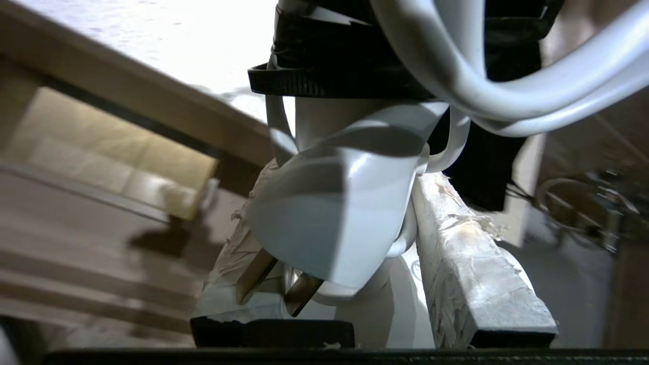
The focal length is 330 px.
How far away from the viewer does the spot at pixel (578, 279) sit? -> Roughly 96.0 centimetres
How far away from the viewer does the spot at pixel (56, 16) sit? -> Roughly 24.6 centimetres
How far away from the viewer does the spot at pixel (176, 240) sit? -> Roughly 78.3 centimetres
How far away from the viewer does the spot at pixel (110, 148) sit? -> Roughly 91.0 centimetres
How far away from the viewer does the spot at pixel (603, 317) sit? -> Roughly 99.0 centimetres
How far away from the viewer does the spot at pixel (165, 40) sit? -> Roughly 27.8 centimetres
